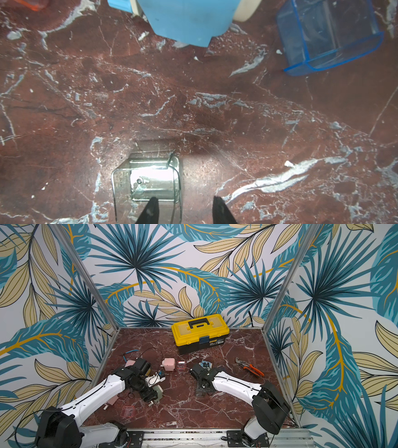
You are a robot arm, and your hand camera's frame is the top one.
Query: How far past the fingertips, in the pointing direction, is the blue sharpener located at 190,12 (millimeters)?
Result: 35 millimeters
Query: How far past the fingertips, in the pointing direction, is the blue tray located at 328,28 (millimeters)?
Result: 92 millimeters
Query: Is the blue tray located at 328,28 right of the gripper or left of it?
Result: right
